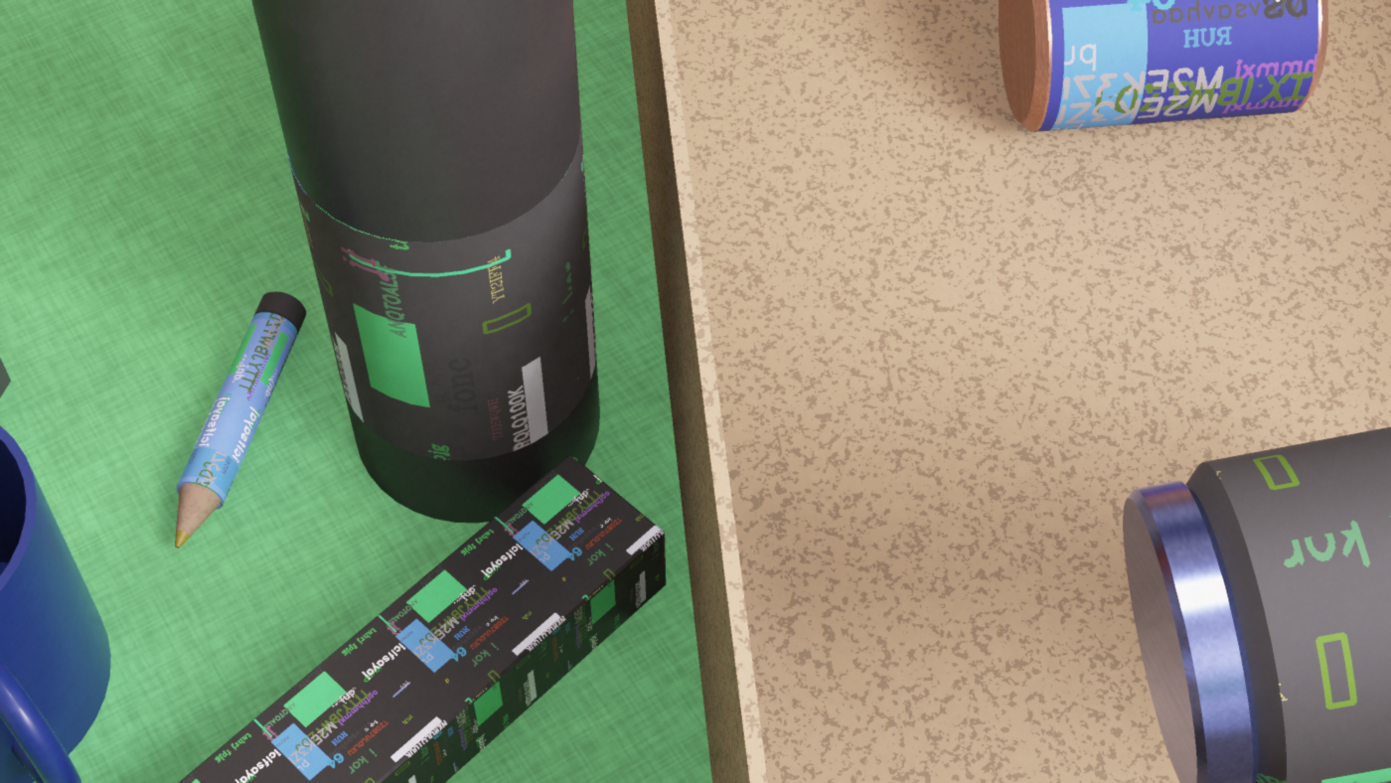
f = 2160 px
I'd like the distance from the camera to the marker at (236, 411). Use inches. Digits only.
29.8
Estimate the camera's range to the surface at (599, 215). Use inches. Digits only.
32.6
In this photo, does the surface at (925, 211) lie less than 20 inches from the point the shot was taken from? True or false?
false
distance from camera to the surface at (601, 628)? Use inches. Digits only.
28.1
How long would a straight line from the surface at (601, 628) to the marker at (236, 411) be? Use inches. Digits only.
6.0
Say how far the surface at (1120, 268) is from the surface at (300, 543). Use inches. Digits only.
12.5
How far away does the surface at (949, 528) sit from the point where this was shot? Use inches. Digits only.
29.3
